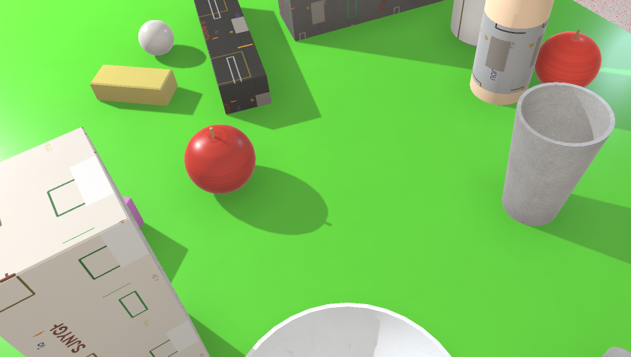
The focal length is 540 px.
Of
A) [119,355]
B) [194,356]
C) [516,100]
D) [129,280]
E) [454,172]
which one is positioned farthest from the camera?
[516,100]

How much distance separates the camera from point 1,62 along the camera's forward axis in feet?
2.181

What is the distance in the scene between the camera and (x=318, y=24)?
0.644 meters

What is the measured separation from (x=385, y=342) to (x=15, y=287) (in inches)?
9.85

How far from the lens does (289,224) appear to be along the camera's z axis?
0.479 metres

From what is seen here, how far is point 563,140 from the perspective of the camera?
44.0 centimetres

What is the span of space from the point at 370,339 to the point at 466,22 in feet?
1.237

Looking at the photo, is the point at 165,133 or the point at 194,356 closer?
the point at 194,356

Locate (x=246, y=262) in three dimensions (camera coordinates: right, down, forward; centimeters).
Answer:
(-5.8, 7.1, 45.8)

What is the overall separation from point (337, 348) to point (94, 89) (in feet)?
1.289

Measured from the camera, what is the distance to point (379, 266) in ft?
1.464

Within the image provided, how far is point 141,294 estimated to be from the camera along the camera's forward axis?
0.270 metres

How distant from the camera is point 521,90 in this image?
547 mm

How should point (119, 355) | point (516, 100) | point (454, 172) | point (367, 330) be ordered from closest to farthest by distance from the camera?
point (119, 355)
point (367, 330)
point (454, 172)
point (516, 100)

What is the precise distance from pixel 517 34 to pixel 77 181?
40.2 cm

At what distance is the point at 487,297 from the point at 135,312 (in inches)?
10.62

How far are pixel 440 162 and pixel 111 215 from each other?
349 millimetres

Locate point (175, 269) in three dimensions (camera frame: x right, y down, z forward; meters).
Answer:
(-0.119, 0.077, 0.458)

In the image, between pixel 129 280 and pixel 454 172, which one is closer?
pixel 129 280

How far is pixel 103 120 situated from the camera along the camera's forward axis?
58.5cm

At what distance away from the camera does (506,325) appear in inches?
16.01

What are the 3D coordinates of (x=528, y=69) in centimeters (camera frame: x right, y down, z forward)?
(20.7, -10.6, 52.7)

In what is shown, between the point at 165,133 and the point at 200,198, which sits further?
the point at 165,133
